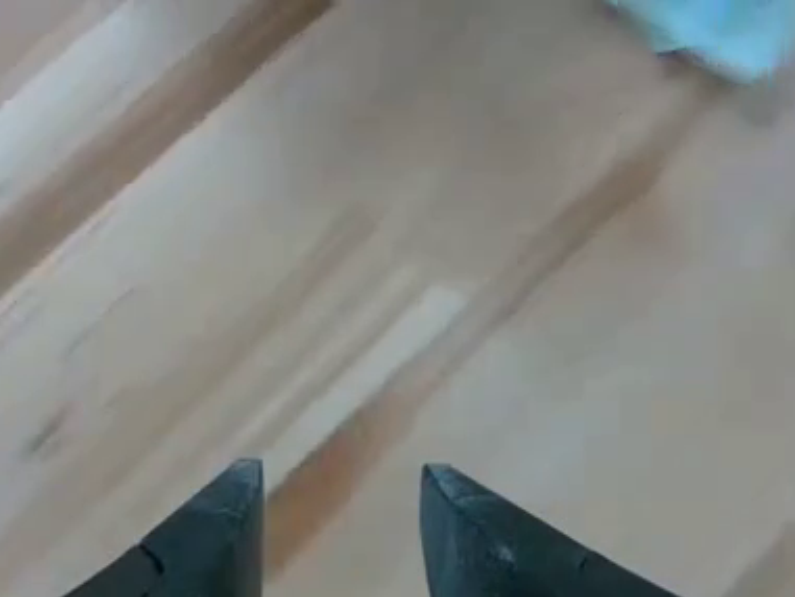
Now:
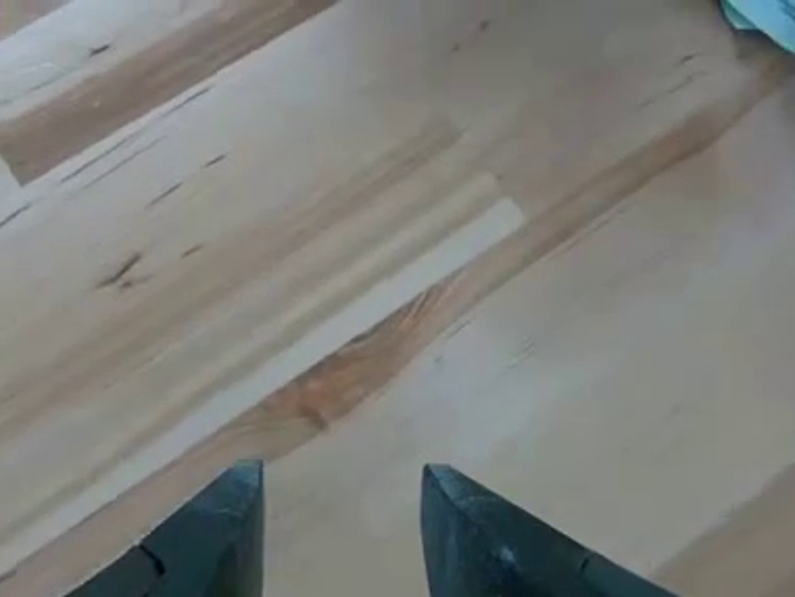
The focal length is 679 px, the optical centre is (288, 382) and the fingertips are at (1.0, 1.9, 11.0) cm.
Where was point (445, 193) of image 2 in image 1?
[373, 287]
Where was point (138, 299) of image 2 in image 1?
[72, 455]
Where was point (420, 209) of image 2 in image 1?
[352, 308]
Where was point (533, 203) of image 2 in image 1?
[467, 284]
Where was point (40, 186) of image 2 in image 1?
out of view
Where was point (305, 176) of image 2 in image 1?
[223, 295]
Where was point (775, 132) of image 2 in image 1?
[720, 157]
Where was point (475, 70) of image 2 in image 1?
[384, 143]
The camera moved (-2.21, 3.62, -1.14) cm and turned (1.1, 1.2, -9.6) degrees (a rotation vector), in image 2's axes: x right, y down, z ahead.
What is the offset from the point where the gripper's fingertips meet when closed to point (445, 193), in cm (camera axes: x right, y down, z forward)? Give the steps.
Same point in image 1: (373, 287)
Lens distortion: small
Without the rotation = (373, 287) rotated by (-1.1, -1.2, 9.6) degrees = (372, 315)
Disparity in y = 315 - 193 = 122 px
Pixels from centre = 315 - 382 = -67 px
Depth = (focal length · move down - pixels from centre · move ahead) / disparity = (679 · 3.62 - (-67) · (-1.14)) / 122 = (2457.98 - 76.38) / 122 = 2381.6 / 122 = 19.5 cm
Right of the camera = (x - centre x) · depth / focal length = (445 - 288) · 19.5 / 679 = 4.5 cm
Down from the camera = (y - centre y) · depth / focal length = (193 - 382) · 19.5 / 679 = -5.4 cm
From the fingertips = (right, down, depth) - fingertips = (4.5, -5.4, 19.5) - (1.0, 1.9, 11.0) = (3.5, -7.3, 8.5) cm
Between the fingers? no
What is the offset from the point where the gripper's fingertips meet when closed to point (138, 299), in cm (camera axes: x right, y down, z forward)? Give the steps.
Same point in image 1: (72, 455)
Lens distortion: small
Without the rotation = (72, 455) rotated by (-1.1, -1.2, 9.6) degrees = (46, 430)
Disparity in y = 430 - 299 = 131 px
Pixels from centre = 430 - 382 = 48 px
Depth = (focal length · move down - pixels from centre · move ahead) / disparity = (679 · 3.62 - 48 · (-1.14)) / 131 = (2457.98 - (-54.72)) / 131 = 2512.7 / 131 = 19.2 cm
Right of the camera = (x - centre x) · depth / focal length = (138 - 288) · 19.2 / 679 = -4.2 cm
Down from the camera = (y - centre y) · depth / focal length = (299 - 382) · 19.2 / 679 = -2.3 cm
From the fingertips = (right, down, depth) - fingertips = (-4.2, -2.3, 19.2) - (1.0, 1.9, 11.0) = (-5.2, -4.2, 8.2) cm
Between the fingers? no
